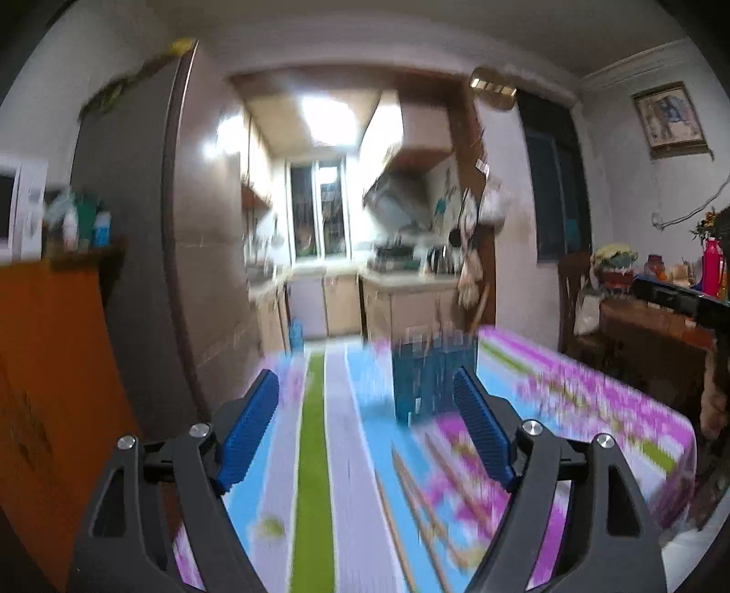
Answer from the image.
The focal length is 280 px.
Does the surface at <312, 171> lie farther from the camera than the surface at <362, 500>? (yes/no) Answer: yes
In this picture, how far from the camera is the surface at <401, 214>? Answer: The depth of the surface at <401, 214> is 2505 mm.
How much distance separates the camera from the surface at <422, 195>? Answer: The z-distance from the camera to the surface at <422, 195> is 2237 mm.
